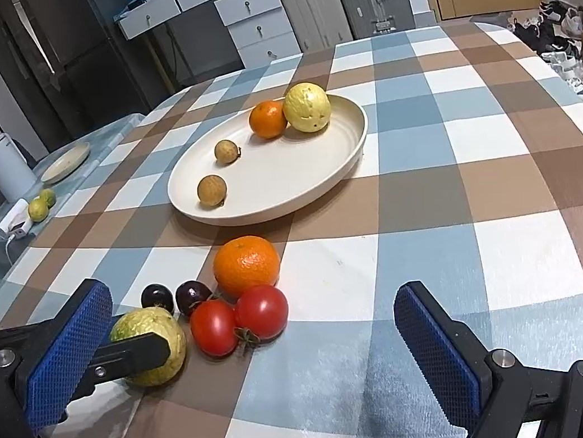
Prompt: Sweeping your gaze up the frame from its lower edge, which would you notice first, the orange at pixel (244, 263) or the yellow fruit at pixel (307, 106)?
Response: The orange

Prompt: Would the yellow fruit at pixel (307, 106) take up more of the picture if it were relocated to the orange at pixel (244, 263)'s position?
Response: Yes

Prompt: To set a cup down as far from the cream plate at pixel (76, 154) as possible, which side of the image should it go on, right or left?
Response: Right

